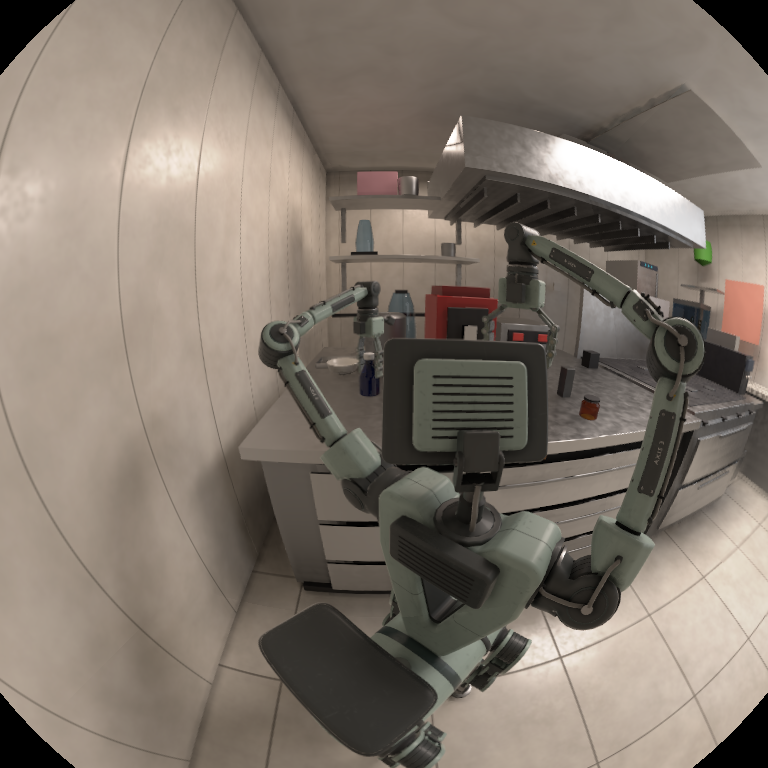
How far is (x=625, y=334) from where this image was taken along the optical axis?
2.075 meters

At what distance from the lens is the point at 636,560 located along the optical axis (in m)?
0.219

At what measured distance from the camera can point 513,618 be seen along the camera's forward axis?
29.9 centimetres

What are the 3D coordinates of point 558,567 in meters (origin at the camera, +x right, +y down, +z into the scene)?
(0.223, 0.235, 0.283)

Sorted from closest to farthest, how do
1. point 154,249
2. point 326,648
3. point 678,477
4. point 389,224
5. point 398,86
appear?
point 326,648
point 154,249
point 678,477
point 398,86
point 389,224

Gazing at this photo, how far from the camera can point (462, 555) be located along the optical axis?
1.068ft

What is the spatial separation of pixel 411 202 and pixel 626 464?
2.326 m

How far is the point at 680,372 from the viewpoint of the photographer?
23.5cm

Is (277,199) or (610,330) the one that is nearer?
(277,199)

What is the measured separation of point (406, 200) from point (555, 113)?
62.82 inches

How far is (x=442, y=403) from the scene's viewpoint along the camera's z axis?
0.403 m

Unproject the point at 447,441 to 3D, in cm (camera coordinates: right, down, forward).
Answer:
(8.7, 7.9, 39.7)

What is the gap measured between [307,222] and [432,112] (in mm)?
1608

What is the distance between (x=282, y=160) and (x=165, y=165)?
140.6 centimetres

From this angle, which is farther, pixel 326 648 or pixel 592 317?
pixel 592 317

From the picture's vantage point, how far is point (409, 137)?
230.6cm

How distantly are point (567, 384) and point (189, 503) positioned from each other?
1738 millimetres

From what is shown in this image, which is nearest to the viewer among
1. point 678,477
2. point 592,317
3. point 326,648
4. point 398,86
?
point 326,648

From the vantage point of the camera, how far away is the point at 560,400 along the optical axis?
126.8cm

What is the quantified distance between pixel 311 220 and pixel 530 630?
3677mm

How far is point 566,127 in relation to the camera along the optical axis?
1.578m

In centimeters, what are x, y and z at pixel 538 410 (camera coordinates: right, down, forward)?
(23.6, 4.1, 41.1)
